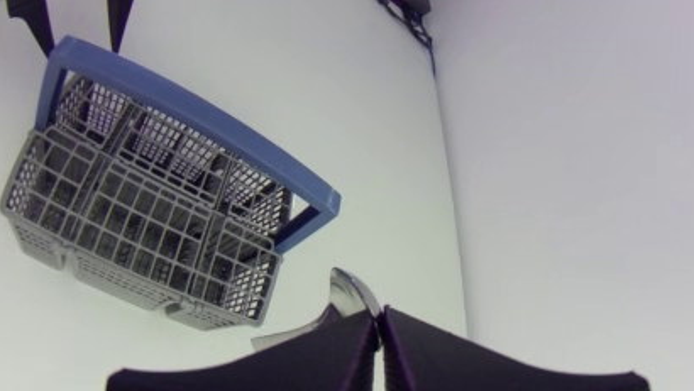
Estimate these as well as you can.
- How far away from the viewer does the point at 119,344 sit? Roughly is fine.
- Maybe 29 centimetres.
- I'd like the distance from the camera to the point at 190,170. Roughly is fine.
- 29 centimetres or so.
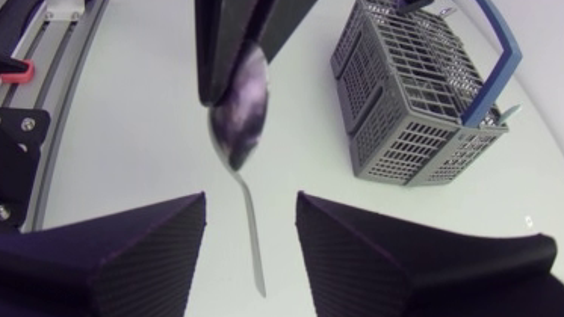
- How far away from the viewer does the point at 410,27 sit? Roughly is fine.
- Maybe 38 centimetres.
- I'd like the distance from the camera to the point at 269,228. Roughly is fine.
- 32 centimetres or so.
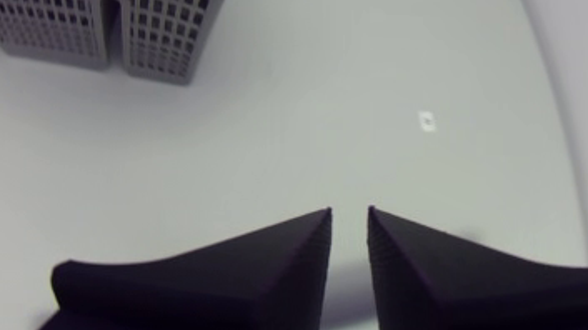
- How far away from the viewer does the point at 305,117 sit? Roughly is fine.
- Maybe 28 centimetres.
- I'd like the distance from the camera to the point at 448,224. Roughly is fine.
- 31 centimetres or so.
